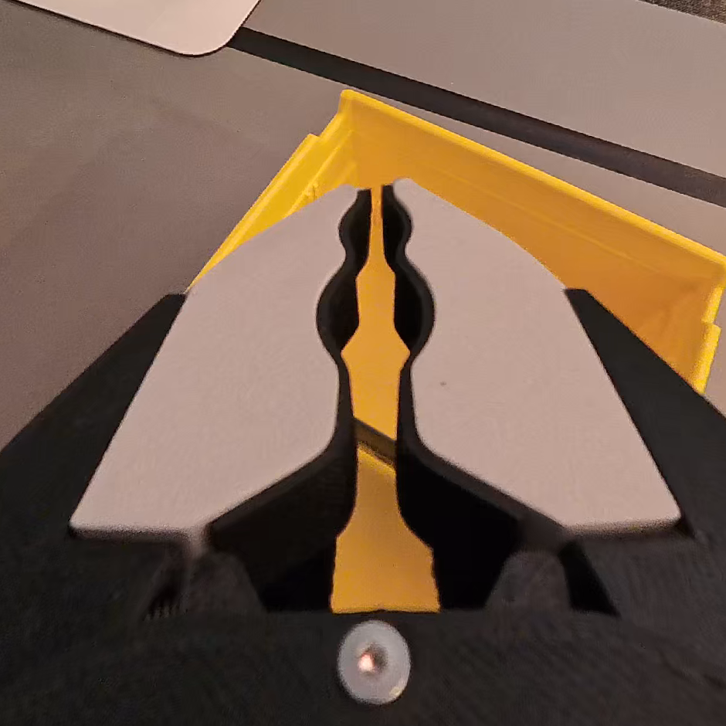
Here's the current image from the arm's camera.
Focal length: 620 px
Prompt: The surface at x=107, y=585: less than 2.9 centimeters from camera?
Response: no

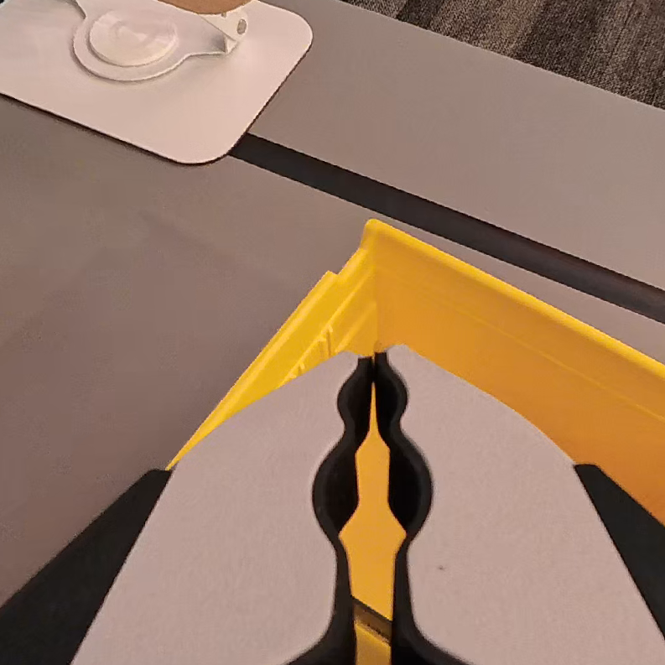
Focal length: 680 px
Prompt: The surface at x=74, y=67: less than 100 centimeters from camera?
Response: yes

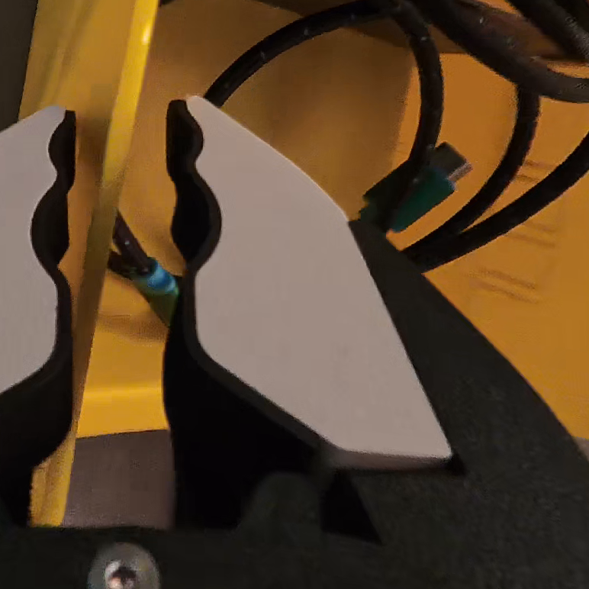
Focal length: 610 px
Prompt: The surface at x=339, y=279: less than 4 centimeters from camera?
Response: no

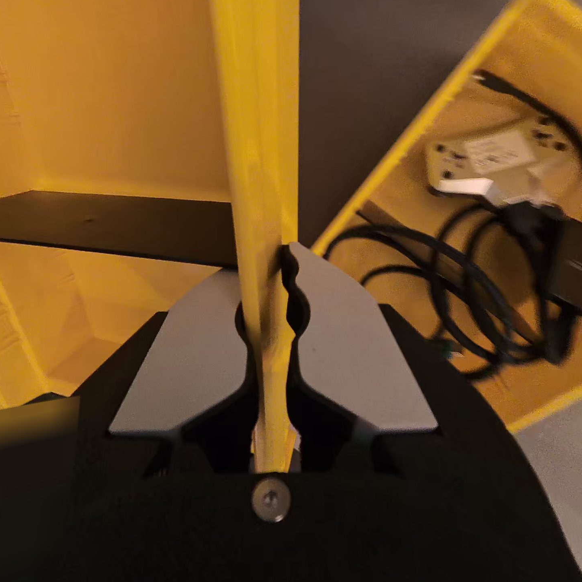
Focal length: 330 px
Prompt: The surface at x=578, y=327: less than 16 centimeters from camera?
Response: no

